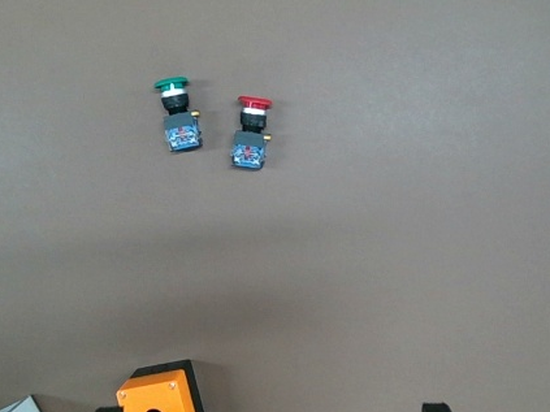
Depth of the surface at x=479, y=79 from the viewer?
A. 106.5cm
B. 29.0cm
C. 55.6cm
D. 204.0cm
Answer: C
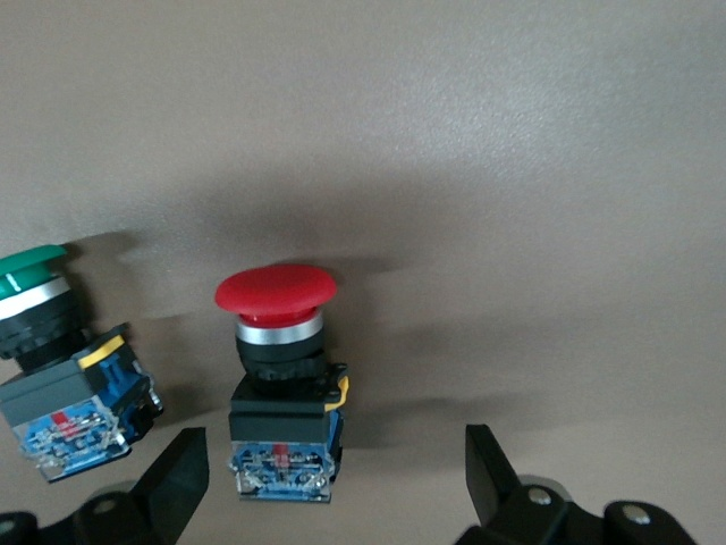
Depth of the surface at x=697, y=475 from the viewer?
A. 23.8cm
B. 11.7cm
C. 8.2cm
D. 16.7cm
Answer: D
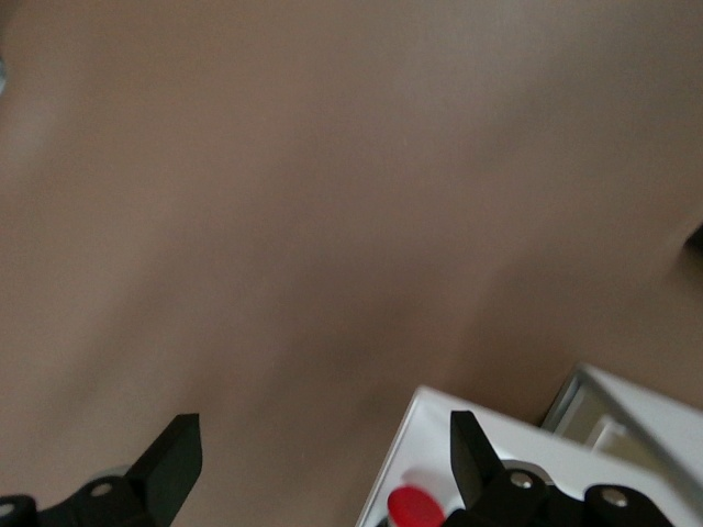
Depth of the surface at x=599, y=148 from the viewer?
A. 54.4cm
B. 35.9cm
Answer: B
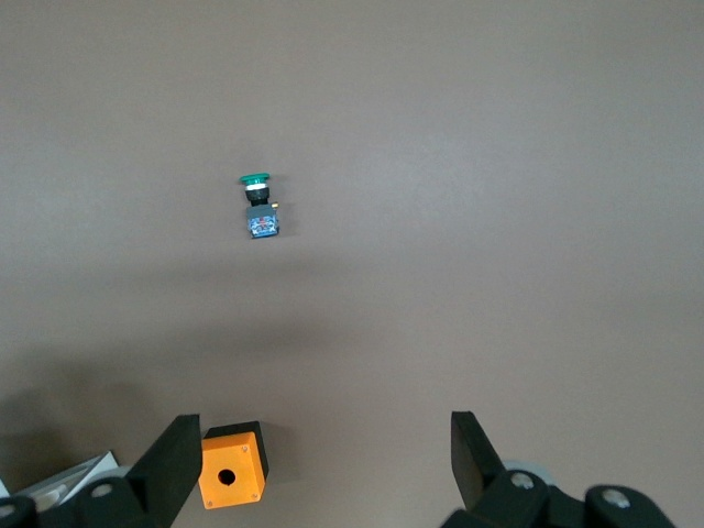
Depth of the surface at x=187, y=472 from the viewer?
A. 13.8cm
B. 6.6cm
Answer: A
